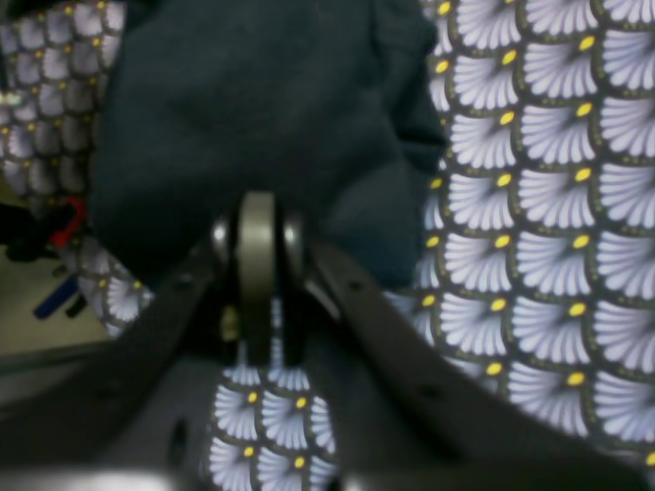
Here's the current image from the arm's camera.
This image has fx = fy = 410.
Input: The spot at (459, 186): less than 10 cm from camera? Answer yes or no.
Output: No.
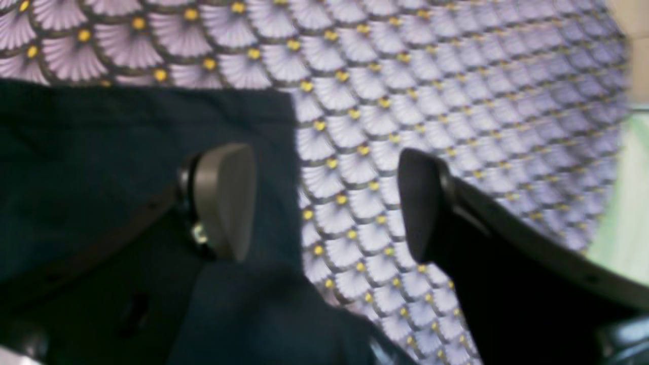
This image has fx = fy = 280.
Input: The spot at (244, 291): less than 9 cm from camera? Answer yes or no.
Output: No.
